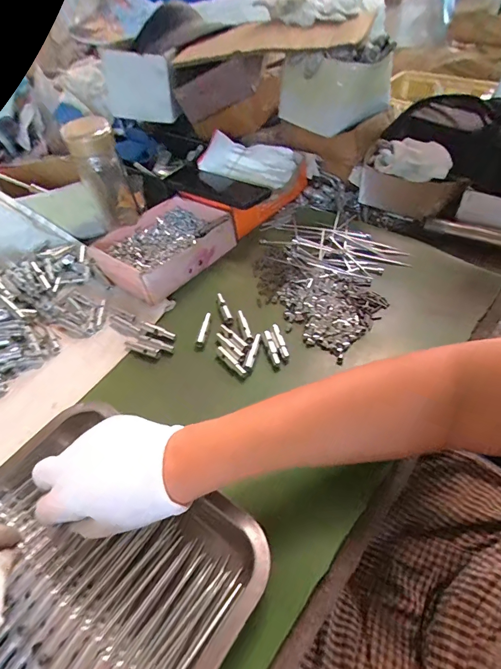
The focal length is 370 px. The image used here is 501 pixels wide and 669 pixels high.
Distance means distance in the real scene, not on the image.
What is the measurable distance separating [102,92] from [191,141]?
0.177 m

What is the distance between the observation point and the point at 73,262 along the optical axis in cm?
58.2

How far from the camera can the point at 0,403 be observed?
0.444 meters

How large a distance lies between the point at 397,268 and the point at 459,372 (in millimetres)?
270

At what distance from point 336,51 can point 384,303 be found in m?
0.340

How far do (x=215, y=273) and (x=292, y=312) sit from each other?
0.465 ft

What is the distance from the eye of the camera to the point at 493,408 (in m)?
0.277

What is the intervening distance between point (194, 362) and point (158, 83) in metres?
0.495

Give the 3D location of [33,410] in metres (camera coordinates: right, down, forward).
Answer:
(-0.247, 0.087, 0.426)

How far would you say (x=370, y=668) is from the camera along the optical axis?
1.210 feet

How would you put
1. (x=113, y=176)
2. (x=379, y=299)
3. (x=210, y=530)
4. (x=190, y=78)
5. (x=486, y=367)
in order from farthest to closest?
(x=190, y=78)
(x=113, y=176)
(x=379, y=299)
(x=210, y=530)
(x=486, y=367)

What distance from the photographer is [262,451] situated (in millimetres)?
287

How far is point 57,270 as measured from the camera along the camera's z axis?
0.579 m

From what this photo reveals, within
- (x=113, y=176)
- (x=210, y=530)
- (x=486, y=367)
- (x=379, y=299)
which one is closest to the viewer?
(x=486, y=367)

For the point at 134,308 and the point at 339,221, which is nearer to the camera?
the point at 134,308

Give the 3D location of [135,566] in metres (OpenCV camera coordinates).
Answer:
(-0.094, 0.189, 0.305)

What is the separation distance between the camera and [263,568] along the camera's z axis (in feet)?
0.920

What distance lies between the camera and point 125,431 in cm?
30.0

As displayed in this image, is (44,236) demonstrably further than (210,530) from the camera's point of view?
Yes

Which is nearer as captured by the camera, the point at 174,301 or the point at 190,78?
the point at 174,301

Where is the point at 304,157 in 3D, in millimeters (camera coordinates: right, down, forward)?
(92, -305, 644)

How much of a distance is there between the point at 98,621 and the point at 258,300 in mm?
369

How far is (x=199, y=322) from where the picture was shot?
1.616 ft
